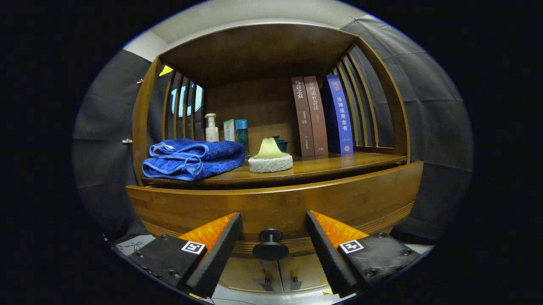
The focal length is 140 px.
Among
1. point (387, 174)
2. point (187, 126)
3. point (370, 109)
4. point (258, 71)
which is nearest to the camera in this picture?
point (387, 174)

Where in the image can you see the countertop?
(339,163)

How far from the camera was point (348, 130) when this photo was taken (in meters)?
0.328

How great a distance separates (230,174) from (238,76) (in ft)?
1.502

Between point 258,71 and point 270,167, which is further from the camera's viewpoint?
point 258,71

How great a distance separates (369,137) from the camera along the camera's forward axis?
1.040 feet

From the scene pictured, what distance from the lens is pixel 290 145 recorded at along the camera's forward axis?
0.508 meters

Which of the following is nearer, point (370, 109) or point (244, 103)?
point (370, 109)

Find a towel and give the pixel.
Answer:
(193, 159)

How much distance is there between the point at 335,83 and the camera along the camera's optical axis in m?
0.313

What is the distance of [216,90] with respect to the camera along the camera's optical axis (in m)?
0.481

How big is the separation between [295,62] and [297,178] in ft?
1.476

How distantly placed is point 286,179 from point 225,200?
0.267 ft

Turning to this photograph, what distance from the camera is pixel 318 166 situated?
0.212m

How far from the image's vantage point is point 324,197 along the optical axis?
13.7 cm

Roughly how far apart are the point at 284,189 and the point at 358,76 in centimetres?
38.0

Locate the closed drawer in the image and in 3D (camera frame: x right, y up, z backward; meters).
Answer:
[271, 203], at (-0.003, -0.054, -0.136)

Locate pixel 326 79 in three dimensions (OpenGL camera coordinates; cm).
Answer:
(14.9, 26.5, -32.4)

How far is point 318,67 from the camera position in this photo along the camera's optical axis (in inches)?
15.59

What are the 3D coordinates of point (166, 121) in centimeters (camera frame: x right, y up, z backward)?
(-27.6, 10.7, -26.3)
